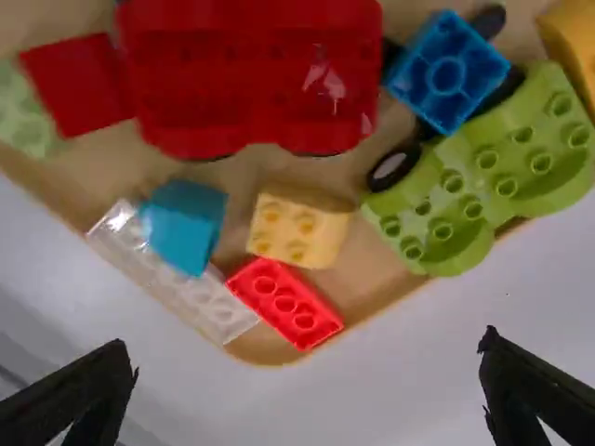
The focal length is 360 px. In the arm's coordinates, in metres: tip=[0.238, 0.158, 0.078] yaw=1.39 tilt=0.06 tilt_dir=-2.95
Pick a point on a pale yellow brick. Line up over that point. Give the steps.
Pale yellow brick: pixel (297, 230)
Going straight down, the gripper lands at: (310, 229)
Gap right in the image ≈ -0.006 m
Gap up in the image ≈ -0.001 m
Image right, in the arm's axes = (cos(yaw), sin(yaw)) = (cos(1.39), sin(1.39)) = (0.180, 0.984)
Image up, in the arm's axes = (-sin(yaw), cos(yaw)) = (-0.984, 0.180)
Move = gap right · image right + gap up · image up = -0.006 · (0.180, 0.984) + (-0.001) · (-0.984, 0.180) = (0.000, -0.006) m
Goal = tip + move = (0.238, 0.158) + (0.000, -0.006) = (0.238, 0.152) m
Length of the move = √(0.000² + (-0.006)²) = 0.006 m
Lined up before the move (within 0.02 m)? 0.006 < 0.02, so yes
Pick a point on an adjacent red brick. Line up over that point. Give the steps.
Adjacent red brick: pixel (284, 303)
Going straight down, the gripper lands at: (310, 229)
Gap right in the image ≈ -0.014 m
Gap up in the image ≈ -0.049 m
Image right, in the arm's axes = (cos(yaw), sin(yaw)) = (cos(1.39), sin(1.39)) = (0.180, 0.984)
Image up, in the arm's axes = (-sin(yaw), cos(yaw)) = (-0.984, 0.180)
Move = gap right · image right + gap up · image up = -0.014 · (0.180, 0.984) + (-0.049) · (-0.984, 0.180) = (0.046, -0.023) m
Goal = tip + move = (0.238, 0.158) + (0.046, -0.023) = (0.284, 0.135) m
Length of the move = √(0.046² + (-0.023)²) = 0.051 m
Lined up before the move (within 0.02 m)? 0.051 ≥ 0.02, so no
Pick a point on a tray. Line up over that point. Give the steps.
Tray: pixel (367, 278)
Going straight down, the gripper lands at: (310, 229)
Gap right in the image ≈ 0.033 m
Gap up in the image ≈ -0.041 m
Image right, in the arm's axes = (cos(yaw), sin(yaw)) = (cos(1.39), sin(1.39)) = (0.180, 0.984)
Image up, in the arm's axes = (-sin(yaw), cos(yaw)) = (-0.984, 0.180)
Move = gap right · image right + gap up · image up = 0.033 · (0.180, 0.984) + (-0.041) · (-0.984, 0.180) = (0.046, 0.025) m
Goal = tip + move = (0.238, 0.158) + (0.046, 0.025) = (0.284, 0.183) m
Length of the move = √(0.046² + 0.025²) = 0.052 m
Lined up before the move (within 0.02 m)? 0.052 ≥ 0.02, so no
